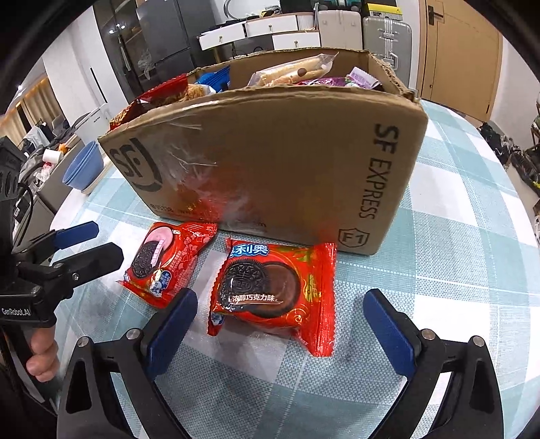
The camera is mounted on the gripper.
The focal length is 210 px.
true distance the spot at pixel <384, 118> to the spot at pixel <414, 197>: 6 in.
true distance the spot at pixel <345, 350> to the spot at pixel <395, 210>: 4 in.
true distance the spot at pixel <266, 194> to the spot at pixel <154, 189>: 4 in.
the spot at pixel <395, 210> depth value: 4 in.
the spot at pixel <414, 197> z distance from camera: 7 in.
